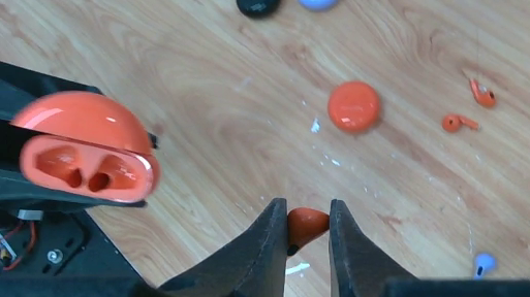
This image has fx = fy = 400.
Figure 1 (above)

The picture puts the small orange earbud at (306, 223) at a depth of 145 mm.
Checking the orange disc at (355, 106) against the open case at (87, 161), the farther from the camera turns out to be the orange disc.
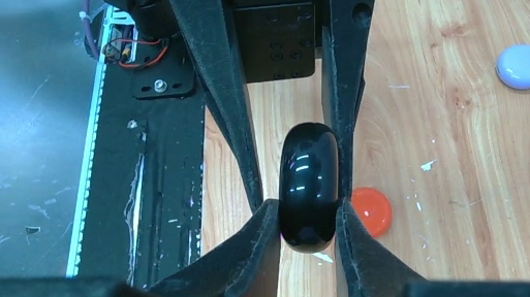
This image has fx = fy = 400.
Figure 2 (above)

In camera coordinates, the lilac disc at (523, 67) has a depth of 411 mm.
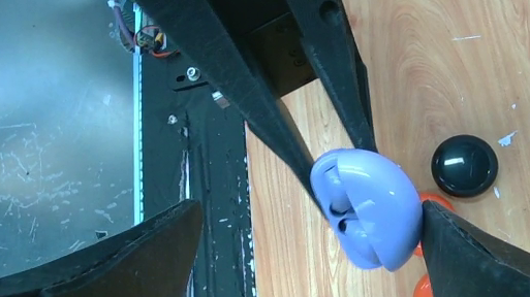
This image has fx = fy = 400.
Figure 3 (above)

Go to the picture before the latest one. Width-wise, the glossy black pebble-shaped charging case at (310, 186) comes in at 20 mm.
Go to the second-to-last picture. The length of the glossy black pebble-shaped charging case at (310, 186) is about 46 mm.
